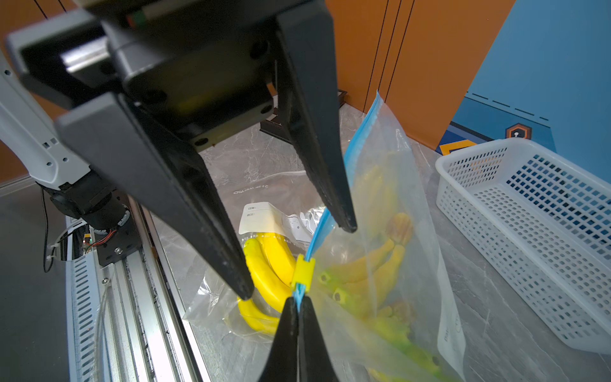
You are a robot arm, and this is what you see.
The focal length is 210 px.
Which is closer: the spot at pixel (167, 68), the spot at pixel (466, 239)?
the spot at pixel (167, 68)
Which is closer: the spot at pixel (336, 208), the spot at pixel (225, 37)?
the spot at pixel (225, 37)
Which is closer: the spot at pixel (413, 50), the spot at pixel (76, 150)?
the spot at pixel (76, 150)
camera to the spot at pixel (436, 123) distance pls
61.5 cm
